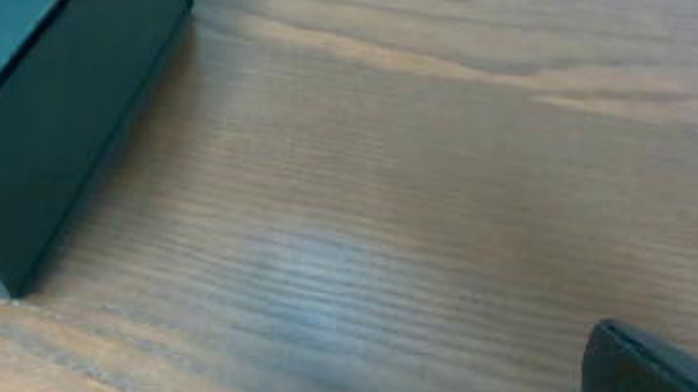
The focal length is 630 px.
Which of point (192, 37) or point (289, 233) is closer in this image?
point (289, 233)

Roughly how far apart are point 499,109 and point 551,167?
0.124ft

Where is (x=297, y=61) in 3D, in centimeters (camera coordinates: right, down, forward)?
(-2.6, -6.8, 31.3)

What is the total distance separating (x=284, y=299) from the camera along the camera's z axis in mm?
239

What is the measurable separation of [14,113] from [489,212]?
0.189 meters

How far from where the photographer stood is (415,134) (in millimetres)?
295

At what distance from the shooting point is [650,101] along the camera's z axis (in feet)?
1.076

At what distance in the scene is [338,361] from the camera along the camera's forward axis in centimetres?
22.9

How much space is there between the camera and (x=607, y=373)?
0.096 meters

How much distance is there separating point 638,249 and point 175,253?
0.188m

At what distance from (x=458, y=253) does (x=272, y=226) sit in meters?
0.075

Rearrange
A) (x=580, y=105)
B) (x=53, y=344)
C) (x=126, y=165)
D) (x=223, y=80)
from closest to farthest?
(x=53, y=344), (x=126, y=165), (x=223, y=80), (x=580, y=105)

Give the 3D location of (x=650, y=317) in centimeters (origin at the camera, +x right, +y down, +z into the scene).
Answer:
(11.3, 4.5, 25.8)

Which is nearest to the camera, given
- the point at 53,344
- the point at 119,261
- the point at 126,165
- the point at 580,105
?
the point at 53,344

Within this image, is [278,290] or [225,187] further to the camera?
[225,187]

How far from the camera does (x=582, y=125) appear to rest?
1.023 ft

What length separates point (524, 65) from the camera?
33.2 centimetres

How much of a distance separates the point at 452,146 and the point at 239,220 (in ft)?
0.342

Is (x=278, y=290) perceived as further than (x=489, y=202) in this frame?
No

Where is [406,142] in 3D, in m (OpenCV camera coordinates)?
(0.025, -0.025, 0.292)

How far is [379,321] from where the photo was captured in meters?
0.240

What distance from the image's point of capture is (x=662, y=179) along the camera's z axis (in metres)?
0.299

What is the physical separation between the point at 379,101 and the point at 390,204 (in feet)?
0.194
